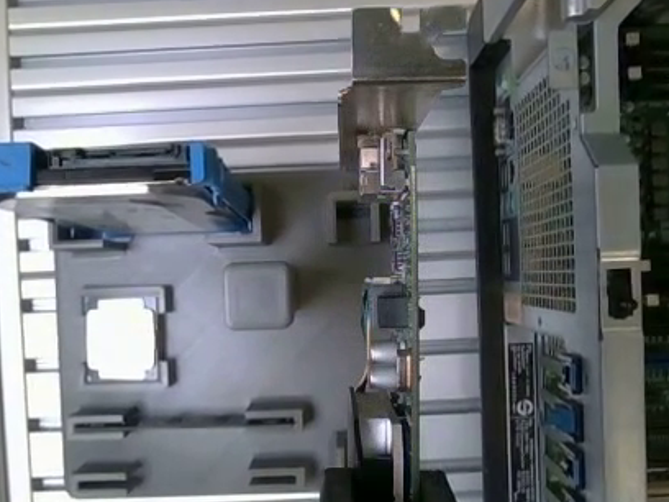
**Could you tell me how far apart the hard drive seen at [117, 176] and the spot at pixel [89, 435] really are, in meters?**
My estimate is 0.212 meters.

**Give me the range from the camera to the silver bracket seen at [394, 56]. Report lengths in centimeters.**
Maybe 15.2 centimeters.

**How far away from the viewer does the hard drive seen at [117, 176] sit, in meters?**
That's 0.270 meters.

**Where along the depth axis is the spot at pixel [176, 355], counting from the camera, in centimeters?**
Somewhere near 41.0 centimeters.

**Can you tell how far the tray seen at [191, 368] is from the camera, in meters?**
0.410 meters, roughly.

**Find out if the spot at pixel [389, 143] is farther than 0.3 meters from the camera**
no

